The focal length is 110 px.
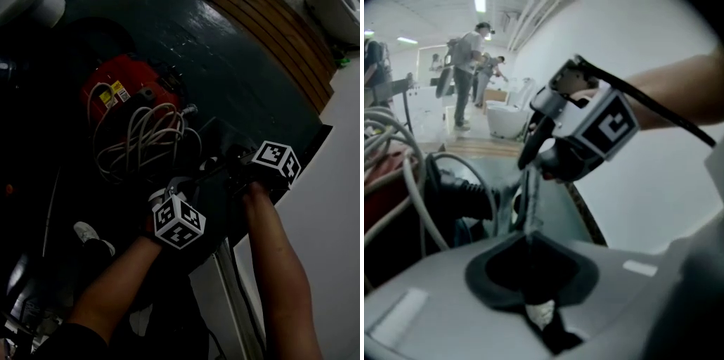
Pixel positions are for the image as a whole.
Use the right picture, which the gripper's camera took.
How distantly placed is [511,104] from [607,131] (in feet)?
7.222

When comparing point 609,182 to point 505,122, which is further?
point 505,122

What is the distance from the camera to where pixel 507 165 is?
0.746m

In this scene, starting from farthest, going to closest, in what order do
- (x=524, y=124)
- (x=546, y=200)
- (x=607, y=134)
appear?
(x=524, y=124) → (x=546, y=200) → (x=607, y=134)

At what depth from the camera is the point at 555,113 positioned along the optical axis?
0.115 m

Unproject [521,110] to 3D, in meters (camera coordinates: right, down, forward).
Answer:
(-0.299, -1.038, 1.379)

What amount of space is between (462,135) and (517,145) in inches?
31.38

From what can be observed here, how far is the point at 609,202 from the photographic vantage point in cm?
54.3

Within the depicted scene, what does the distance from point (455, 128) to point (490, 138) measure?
72.6 cm

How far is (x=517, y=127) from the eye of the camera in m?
1.549

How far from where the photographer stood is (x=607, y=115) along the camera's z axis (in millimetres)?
79

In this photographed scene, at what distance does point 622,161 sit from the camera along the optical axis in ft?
1.618

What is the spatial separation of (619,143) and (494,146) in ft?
3.879

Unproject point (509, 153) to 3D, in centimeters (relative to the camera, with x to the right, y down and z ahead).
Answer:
(-35.4, -28.3, 103.6)

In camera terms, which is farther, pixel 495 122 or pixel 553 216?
pixel 495 122

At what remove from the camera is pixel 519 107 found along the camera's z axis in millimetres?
1395

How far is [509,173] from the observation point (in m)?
0.700
